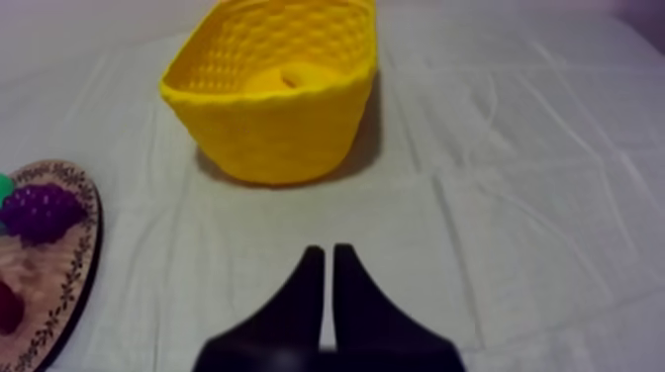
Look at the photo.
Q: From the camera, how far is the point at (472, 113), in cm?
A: 39.5 centimeters.
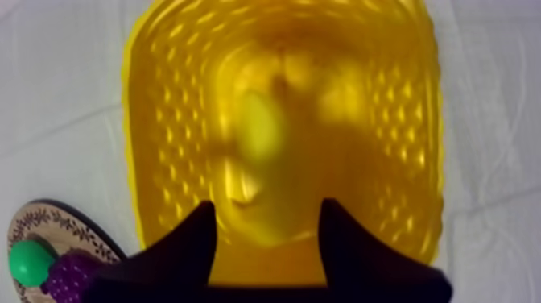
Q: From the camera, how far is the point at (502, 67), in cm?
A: 23.1 centimeters.
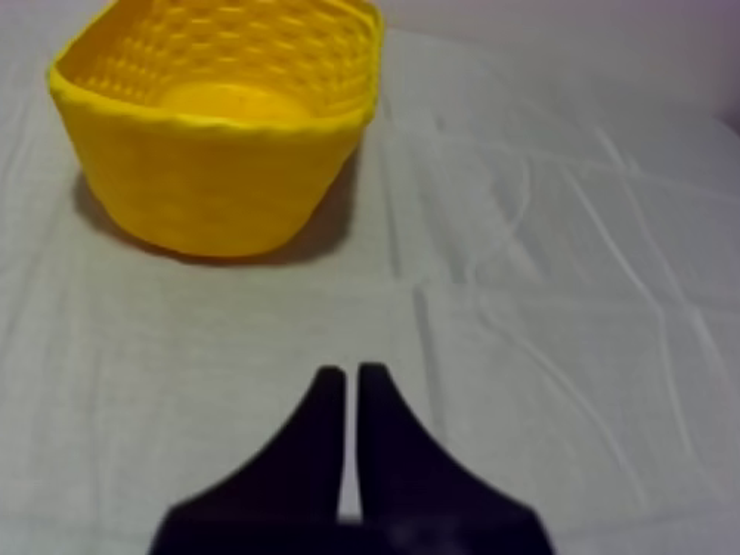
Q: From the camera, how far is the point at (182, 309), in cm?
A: 30.6 centimeters.
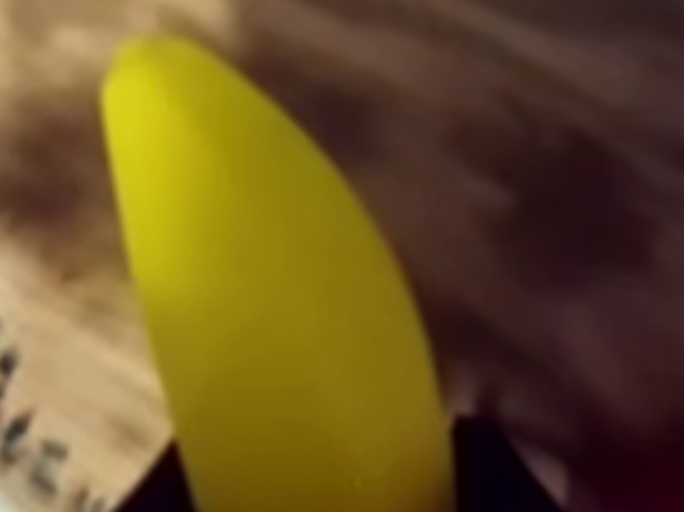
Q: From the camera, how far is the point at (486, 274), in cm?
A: 16.5 centimeters.
